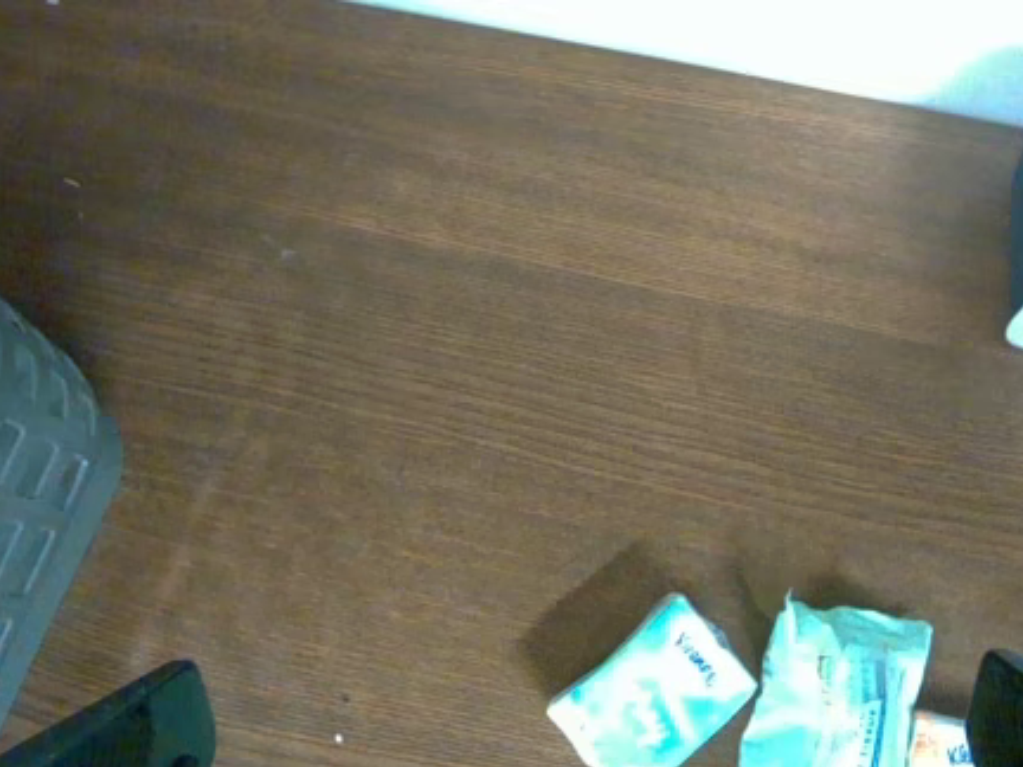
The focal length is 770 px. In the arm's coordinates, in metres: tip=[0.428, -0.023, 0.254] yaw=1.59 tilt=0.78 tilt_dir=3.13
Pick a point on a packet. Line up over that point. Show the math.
Packet: at (650, 706)
Where the gripper would land: (577, 691)
Gap right in the picture ≈ 0.030 m
Gap up in the picture ≈ -0.006 m
Picture right, in the arm's axes = (cos(yaw), sin(yaw)) = (cos(1.59), sin(1.59)) = (-0.019, 1.000)
Picture up, in the arm's axes = (-sin(yaw), cos(yaw)) = (-1.000, -0.019)
Move = gap right × picture right + gap up × picture up = 0.030 × (-0.019, 1.000) + (-0.006) × (-1.000, -0.019) = (0.005, 0.030) m
New position = tip + move = (0.428, -0.023) + (0.005, 0.030) = (0.433, 0.007) m
Distance to move = √(0.005² + 0.030²) = 0.030 m
Lined up already (within 0.02 m)? 0.030 ≥ 0.02, so no
